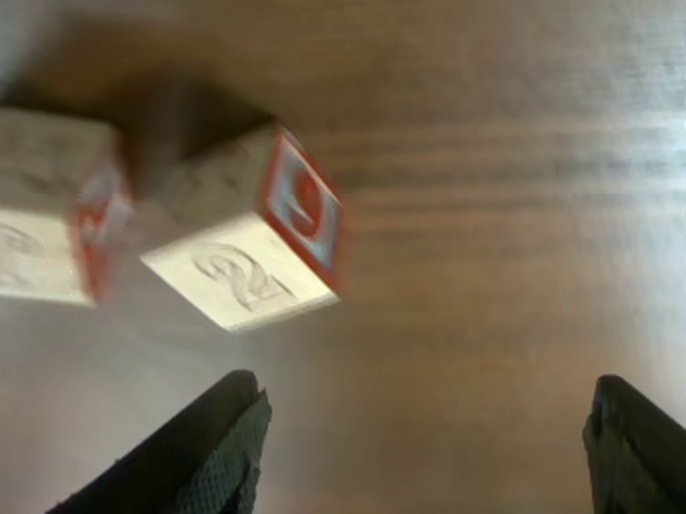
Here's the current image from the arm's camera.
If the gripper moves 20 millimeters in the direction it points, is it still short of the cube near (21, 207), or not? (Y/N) Y.
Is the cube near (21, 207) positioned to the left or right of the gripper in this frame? Left.
